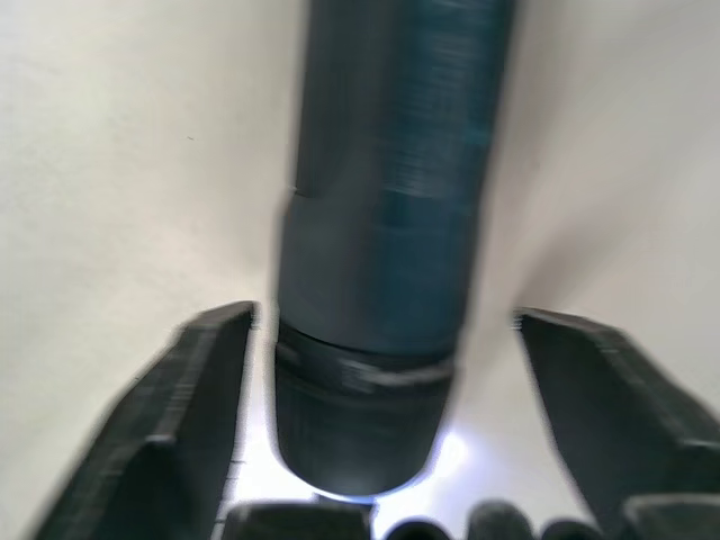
What distance is the spot at column 249, row 113 from the camera at? Report lengths in centimeters.
Answer: 9.3 centimetres.
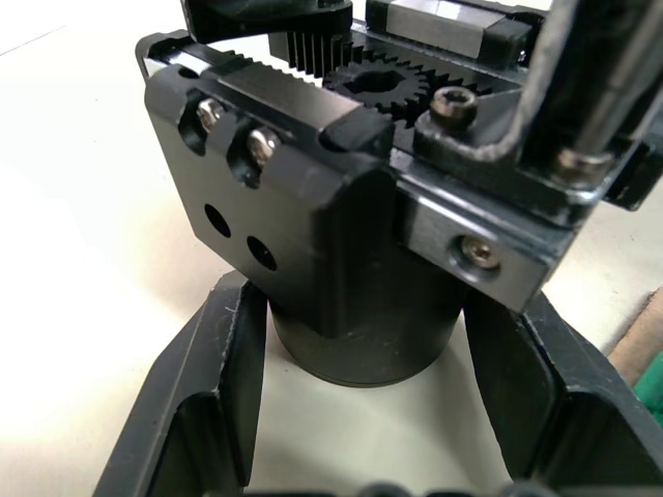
What distance is the spot at column 65, row 26 from the camera at? Report lengths in centimeters.
Answer: 23.6 centimetres.
